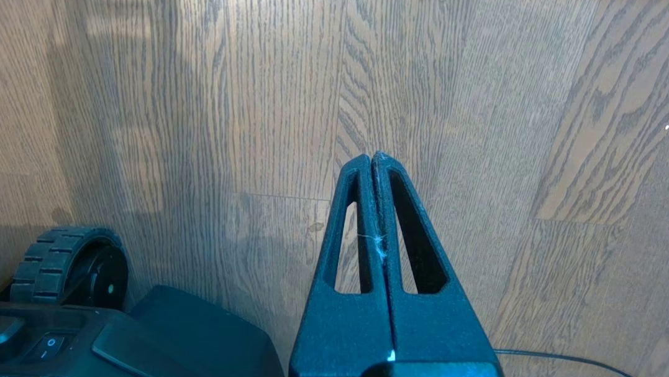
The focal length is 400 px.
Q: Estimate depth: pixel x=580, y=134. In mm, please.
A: 446
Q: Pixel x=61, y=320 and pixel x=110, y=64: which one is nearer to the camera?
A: pixel x=61, y=320
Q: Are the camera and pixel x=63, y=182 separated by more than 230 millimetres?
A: yes
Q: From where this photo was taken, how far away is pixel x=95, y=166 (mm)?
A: 496
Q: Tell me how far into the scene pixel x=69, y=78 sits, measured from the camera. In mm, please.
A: 450
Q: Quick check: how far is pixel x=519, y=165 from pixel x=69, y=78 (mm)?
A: 525
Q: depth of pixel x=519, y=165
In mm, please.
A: 465
